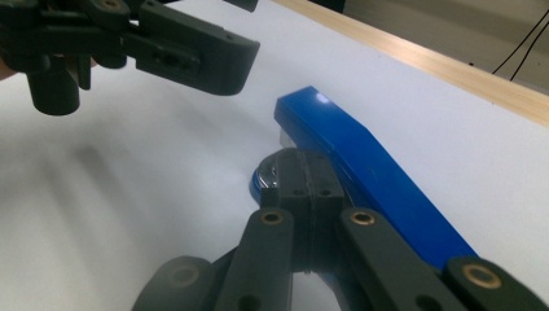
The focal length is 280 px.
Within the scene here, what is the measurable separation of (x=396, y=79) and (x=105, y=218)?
25.6 centimetres

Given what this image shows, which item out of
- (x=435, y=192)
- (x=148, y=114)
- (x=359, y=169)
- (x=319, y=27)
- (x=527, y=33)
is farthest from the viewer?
(x=527, y=33)

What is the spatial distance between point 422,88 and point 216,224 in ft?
0.704

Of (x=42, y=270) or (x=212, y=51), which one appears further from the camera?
(x=42, y=270)

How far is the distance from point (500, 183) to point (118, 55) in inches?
8.56

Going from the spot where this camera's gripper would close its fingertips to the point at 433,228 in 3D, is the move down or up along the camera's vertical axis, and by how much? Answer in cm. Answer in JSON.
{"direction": "down", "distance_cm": 2.2}

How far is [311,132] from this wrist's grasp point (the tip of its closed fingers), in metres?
0.023

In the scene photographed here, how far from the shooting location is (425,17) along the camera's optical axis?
120.8cm

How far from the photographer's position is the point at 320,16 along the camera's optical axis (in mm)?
426

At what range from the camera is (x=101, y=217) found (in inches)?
6.14

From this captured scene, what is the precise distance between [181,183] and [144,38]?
102 mm

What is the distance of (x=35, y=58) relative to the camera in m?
0.079

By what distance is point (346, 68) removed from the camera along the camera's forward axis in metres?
0.275

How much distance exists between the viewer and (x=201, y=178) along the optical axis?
6.95 inches

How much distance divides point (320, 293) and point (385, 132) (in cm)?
12.9

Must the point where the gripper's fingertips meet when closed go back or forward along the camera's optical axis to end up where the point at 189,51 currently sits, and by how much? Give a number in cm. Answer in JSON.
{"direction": "back", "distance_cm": 1.9}

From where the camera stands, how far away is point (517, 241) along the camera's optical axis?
0.489ft

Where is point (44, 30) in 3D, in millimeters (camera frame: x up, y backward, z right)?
(33, -75, -61)

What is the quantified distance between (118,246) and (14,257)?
49 millimetres

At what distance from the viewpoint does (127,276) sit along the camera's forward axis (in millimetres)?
134

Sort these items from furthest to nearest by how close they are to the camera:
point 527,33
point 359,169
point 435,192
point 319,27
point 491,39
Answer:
point 491,39
point 527,33
point 319,27
point 435,192
point 359,169

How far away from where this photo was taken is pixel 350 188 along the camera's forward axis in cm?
11.6

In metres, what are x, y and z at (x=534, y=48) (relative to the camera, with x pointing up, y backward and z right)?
(0.382, -1.005, 0.933)

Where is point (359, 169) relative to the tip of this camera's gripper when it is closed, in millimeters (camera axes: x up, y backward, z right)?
(1, -3, 26)

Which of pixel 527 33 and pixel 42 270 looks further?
pixel 527 33

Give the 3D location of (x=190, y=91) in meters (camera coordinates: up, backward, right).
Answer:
(0.055, -0.244, -0.072)

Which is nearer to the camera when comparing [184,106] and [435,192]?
[435,192]
